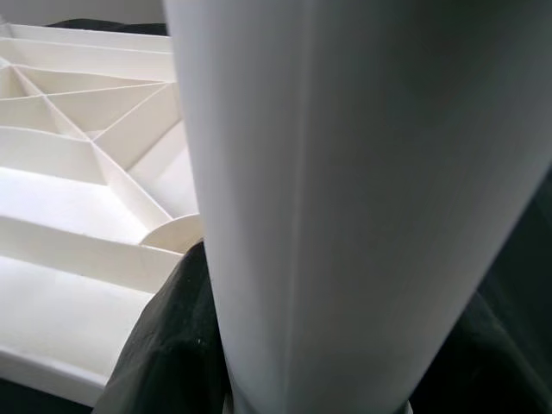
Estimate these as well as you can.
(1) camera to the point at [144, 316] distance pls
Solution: About 67 mm from the camera.
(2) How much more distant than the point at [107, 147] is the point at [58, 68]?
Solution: Approximately 89 mm.
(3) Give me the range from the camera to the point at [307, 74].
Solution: The point at [307, 74] sits about 36 mm away.
